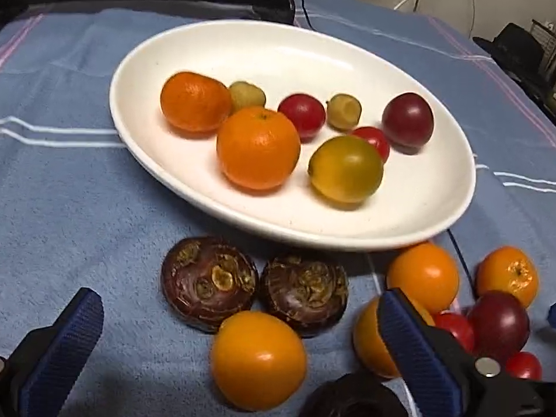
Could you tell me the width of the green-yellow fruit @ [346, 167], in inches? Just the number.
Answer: 1.5
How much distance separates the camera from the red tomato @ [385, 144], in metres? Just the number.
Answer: 0.211
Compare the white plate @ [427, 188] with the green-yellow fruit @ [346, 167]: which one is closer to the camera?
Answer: green-yellow fruit
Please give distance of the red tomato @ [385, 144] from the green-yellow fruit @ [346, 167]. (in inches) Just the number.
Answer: 2.0
